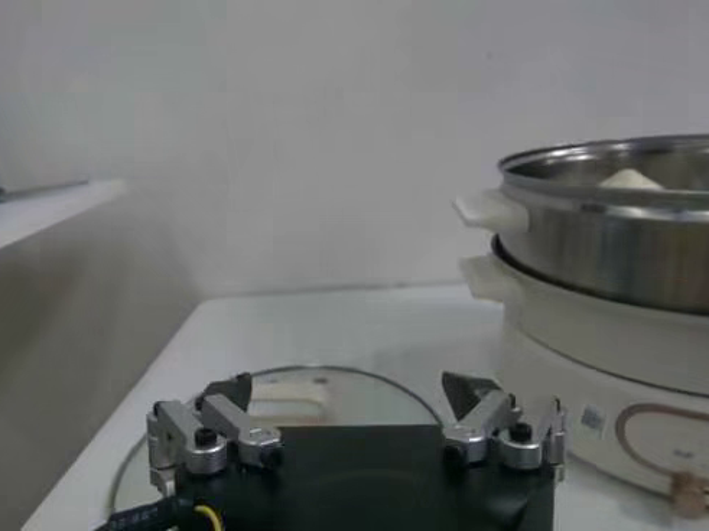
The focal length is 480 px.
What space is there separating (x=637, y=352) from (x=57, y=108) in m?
0.763

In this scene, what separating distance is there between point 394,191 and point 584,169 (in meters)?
0.279

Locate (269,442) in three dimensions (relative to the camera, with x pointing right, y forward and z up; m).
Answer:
(-0.029, 0.157, -0.060)

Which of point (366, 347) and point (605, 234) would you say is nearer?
point (605, 234)

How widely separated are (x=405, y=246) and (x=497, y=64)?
0.281 m

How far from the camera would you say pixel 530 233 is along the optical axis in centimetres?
36.2

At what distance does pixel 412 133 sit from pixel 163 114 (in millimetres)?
359

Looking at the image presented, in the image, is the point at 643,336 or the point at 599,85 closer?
the point at 643,336

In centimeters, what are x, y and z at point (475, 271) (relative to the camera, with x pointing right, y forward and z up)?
(10.7, 42.9, -0.6)

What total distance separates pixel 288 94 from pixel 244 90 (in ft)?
0.202

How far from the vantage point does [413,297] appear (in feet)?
2.334

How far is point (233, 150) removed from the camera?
687 mm

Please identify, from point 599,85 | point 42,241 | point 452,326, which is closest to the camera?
point 452,326

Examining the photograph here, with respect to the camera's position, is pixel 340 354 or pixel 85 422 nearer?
pixel 340 354

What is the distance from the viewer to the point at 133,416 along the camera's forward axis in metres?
0.473

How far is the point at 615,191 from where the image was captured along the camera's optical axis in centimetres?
29.6

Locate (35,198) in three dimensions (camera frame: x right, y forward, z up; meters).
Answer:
(-0.376, 0.532, 0.079)

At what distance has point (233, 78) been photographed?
0.655 metres

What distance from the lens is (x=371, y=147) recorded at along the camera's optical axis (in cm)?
69.0

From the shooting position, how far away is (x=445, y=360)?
54.3cm

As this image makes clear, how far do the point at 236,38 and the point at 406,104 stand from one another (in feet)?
0.823

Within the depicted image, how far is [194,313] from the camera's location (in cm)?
70.6

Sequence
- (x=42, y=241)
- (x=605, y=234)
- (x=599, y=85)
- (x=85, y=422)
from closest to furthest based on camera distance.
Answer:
(x=605, y=234)
(x=599, y=85)
(x=42, y=241)
(x=85, y=422)
